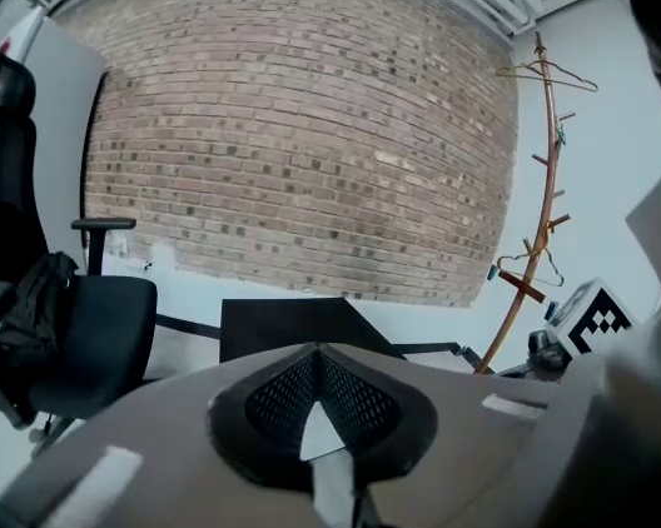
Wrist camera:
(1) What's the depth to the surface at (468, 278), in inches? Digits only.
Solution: 44.4
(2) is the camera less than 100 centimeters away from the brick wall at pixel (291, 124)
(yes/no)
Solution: Yes
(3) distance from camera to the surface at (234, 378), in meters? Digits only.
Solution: 0.068
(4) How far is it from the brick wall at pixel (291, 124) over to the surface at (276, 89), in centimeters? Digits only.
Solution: 17.9
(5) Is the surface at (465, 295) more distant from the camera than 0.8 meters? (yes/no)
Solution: Yes
